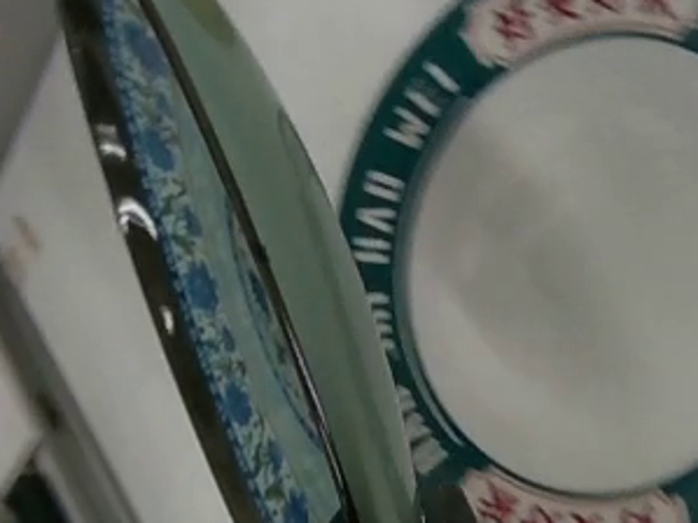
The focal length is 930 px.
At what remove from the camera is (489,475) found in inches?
10.87

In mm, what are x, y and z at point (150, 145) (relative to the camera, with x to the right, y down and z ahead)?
(-42, -24, 207)

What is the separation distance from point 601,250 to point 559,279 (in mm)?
16

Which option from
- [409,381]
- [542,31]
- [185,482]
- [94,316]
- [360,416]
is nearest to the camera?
[360,416]

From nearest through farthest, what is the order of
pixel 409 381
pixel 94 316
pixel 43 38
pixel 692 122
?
pixel 692 122, pixel 409 381, pixel 94 316, pixel 43 38

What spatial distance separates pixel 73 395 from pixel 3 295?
0.094 metres

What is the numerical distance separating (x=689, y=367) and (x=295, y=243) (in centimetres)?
16.2

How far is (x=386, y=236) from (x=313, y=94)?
80mm

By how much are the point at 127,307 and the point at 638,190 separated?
26.1cm

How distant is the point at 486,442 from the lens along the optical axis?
0.921 ft

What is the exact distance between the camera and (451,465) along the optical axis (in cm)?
28.4

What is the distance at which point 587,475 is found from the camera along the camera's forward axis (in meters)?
0.257

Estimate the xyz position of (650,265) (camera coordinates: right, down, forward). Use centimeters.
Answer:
(8.4, 0.1, 25.2)

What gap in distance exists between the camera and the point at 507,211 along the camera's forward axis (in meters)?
0.287

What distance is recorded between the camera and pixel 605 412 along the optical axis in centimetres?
25.6

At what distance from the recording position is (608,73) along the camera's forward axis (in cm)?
26.7

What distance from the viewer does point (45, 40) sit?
0.592m

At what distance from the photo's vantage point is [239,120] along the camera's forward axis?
0.120m

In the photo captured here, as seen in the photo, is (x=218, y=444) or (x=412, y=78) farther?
(x=412, y=78)

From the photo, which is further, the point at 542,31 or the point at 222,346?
the point at 542,31

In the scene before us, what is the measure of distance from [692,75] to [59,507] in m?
0.366

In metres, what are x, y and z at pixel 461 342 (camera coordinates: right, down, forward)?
(0.036, 0.026, 0.293)

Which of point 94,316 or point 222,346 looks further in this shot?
point 94,316
